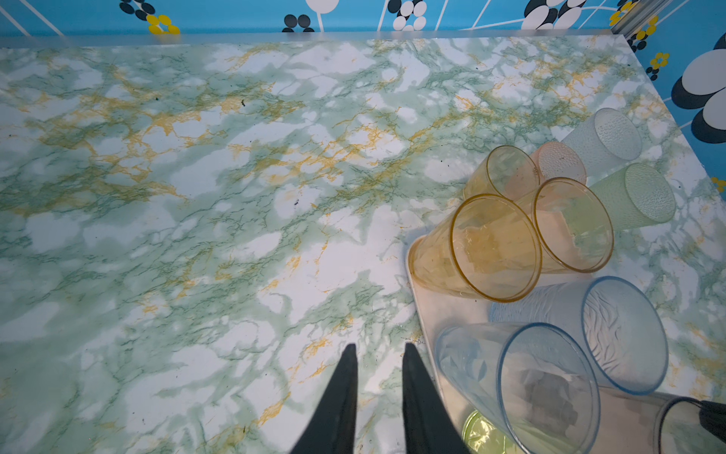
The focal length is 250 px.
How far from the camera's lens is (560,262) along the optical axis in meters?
0.213

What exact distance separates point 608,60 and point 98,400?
95.6cm

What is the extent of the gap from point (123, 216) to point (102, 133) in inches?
4.23

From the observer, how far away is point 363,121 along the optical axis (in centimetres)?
38.7

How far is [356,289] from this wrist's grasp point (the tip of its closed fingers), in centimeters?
22.5

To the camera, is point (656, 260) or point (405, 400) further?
point (656, 260)

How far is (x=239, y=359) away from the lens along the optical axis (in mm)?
269

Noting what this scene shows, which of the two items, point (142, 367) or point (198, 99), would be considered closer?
point (142, 367)

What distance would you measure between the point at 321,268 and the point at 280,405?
0.137 meters

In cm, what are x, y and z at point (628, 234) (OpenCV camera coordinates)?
(41.4, 3.9, 42.3)

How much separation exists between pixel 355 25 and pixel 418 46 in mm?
119

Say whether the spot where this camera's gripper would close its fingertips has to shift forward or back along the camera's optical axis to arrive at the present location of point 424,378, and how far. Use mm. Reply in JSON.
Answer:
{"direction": "back", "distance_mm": 19}

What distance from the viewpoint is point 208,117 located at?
0.341m

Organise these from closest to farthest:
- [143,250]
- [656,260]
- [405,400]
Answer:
[405,400]
[143,250]
[656,260]

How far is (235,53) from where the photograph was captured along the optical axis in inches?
14.87

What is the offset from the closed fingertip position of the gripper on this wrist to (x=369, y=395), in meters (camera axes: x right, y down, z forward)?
(-0.009, 0.142, 0.189)

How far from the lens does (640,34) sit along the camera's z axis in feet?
2.001

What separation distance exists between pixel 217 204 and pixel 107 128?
160mm

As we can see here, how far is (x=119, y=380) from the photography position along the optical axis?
0.808ft

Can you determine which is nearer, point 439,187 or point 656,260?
point 439,187

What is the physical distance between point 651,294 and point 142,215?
0.713 m

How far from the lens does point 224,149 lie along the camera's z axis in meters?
0.333

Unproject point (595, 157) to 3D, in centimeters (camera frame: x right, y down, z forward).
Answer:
(29.5, -6.6, 34.8)

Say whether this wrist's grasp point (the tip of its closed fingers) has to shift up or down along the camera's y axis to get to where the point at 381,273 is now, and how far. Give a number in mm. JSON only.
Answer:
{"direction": "down", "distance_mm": 24}

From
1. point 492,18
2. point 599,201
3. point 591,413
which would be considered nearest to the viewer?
point 591,413

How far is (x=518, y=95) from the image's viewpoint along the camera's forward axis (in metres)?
0.468

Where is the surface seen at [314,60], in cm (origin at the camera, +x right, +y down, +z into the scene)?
(-10.2, -22.1, 40.2)
